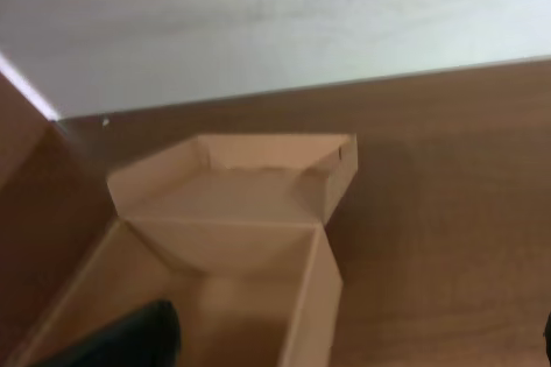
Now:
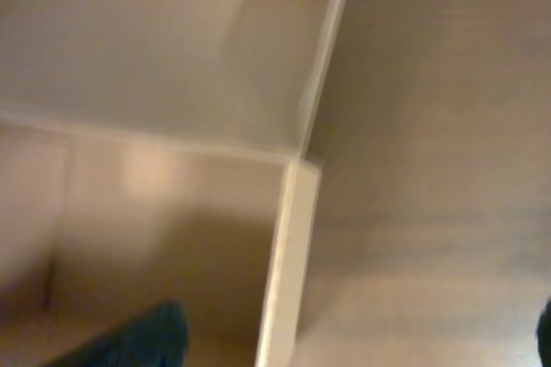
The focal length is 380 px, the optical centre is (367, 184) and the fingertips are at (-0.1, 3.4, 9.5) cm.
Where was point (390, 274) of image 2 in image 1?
[402, 358]
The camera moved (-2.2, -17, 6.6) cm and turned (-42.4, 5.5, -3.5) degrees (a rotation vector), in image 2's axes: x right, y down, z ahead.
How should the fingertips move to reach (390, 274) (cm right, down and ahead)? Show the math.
Same point in image 1: (402, 358)
Lens distortion: small
Corrected for the turn = (402, 358) rotated by (42.4, -5.5, 3.5) degrees = (362, 62)
Disparity in y = 62 - 274 = -212 px
Pixels from centre = 62 - 184 = -122 px
Depth = (focal length · move down - pixels from centre · move ahead) / disparity = (380 · (-17) - (-122) · 6.6) / (-212) = (-6460 - (-805.2)) / (-212) = -5654.8 / (-212) = 26.7 cm
Right of the camera = (x - centre x) · depth / focal length = (390 - 367) · 26.7 / 380 = 1.6 cm
Down from the camera = (y - centre y) · depth / focal length = (274 - 184) · 26.7 / 380 = 6.3 cm
From the fingertips = (right, down, depth) - fingertips = (1.6, 6.3, 26.7) - (-0.1, 3.4, 9.5) = (1.7, 2.9, 17.2) cm
Between the fingers? no
